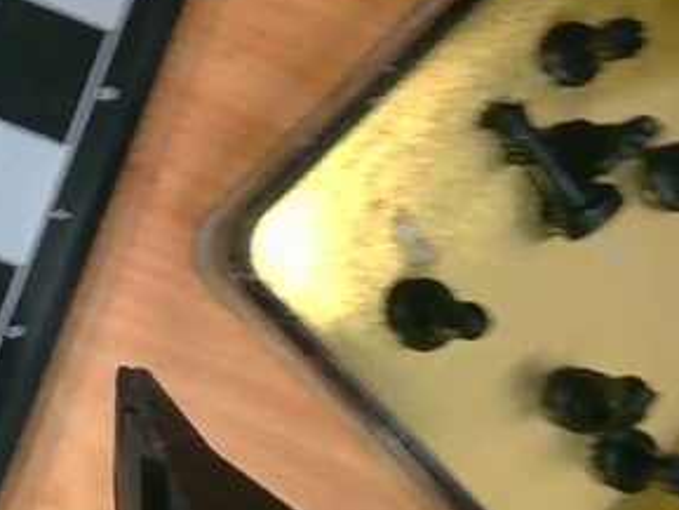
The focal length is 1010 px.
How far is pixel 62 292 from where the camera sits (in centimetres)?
24.4

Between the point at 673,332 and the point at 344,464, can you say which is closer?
the point at 344,464

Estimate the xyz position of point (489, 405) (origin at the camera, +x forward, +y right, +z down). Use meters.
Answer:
(0.297, 0.039, 0.041)

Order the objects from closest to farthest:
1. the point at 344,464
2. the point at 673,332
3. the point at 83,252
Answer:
1. the point at 83,252
2. the point at 344,464
3. the point at 673,332

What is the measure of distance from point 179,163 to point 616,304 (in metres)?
0.127

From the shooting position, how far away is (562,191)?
28.8 cm

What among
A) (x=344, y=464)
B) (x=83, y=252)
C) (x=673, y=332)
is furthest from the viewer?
(x=673, y=332)

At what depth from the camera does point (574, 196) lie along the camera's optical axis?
287mm

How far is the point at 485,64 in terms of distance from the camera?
0.295 meters

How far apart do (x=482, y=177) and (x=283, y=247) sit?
5.9 centimetres

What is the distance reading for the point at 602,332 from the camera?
307 millimetres

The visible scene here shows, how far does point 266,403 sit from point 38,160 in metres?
0.091

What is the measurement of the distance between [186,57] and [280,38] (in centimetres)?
2.6

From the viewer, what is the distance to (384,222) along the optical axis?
286 millimetres

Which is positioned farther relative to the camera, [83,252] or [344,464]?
[344,464]

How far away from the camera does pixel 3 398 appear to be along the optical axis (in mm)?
239

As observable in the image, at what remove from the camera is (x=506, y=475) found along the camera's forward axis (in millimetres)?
298

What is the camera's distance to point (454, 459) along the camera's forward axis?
0.965ft

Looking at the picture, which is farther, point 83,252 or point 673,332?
point 673,332

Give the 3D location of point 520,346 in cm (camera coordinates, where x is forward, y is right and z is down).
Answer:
(29.9, 4.7, 2.5)

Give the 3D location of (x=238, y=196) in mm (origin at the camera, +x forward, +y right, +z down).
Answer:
(268, -27, -15)

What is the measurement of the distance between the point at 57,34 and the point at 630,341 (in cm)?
17.9
